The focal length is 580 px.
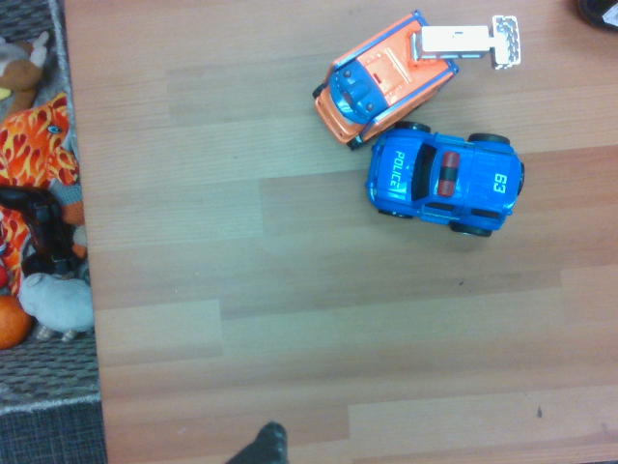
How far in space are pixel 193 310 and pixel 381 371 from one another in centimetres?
13.8

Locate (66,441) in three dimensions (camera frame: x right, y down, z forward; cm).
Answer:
(-41.0, 36.1, 99.4)

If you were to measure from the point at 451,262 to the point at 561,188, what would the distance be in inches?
3.59

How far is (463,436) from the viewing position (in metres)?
0.405

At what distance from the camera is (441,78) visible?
1.179 ft

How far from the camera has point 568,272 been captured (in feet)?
1.336

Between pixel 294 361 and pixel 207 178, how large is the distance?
0.142m

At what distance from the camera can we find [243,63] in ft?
1.354

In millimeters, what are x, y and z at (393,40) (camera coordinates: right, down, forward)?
(51, -113, 357)

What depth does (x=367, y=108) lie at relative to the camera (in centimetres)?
35.5

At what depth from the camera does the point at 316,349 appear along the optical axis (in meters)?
0.408

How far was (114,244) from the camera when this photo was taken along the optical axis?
1.351ft

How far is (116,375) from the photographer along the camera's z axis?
41.0 cm

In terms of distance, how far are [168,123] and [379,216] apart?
0.162m

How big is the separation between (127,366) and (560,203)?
32.0cm

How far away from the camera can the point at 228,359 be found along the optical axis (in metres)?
0.408

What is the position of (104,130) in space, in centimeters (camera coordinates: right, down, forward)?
(-14.4, -6.7, 41.4)

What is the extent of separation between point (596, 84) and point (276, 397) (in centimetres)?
30.9
